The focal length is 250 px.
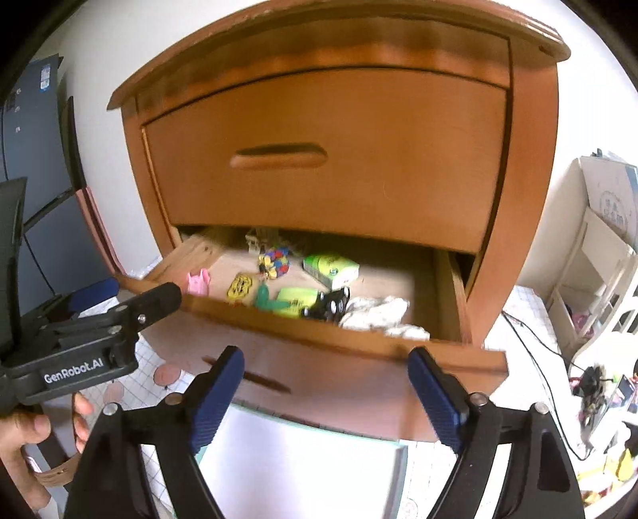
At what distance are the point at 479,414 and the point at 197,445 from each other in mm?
96

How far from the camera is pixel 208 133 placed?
19.3cm

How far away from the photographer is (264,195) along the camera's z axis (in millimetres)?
224

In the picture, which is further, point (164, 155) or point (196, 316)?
point (164, 155)

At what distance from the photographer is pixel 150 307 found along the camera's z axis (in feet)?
0.366

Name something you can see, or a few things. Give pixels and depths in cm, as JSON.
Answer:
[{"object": "bright green packet", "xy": [293, 302], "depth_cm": 26.7}, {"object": "teal plastic toy", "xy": [263, 298], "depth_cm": 27.6}, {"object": "small black toy car", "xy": [329, 304], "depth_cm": 24.2}, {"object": "crumpled white cloth", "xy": [379, 311], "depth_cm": 22.6}]

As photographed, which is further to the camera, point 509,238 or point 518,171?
point 509,238

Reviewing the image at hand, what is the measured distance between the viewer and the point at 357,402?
17.0 cm

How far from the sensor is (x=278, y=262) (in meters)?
0.325

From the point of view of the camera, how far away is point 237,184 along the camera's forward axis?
224mm

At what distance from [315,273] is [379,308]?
124 mm

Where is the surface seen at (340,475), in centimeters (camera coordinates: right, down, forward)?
(2.5, 27.6, 27.0)

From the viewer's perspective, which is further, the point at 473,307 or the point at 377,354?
the point at 473,307

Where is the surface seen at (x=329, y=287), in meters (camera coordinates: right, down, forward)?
(0.008, 0.007, 0.315)

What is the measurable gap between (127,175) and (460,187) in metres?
1.250

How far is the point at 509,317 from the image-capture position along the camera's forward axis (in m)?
0.459

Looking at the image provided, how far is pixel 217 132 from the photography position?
0.191m

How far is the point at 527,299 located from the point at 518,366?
242mm
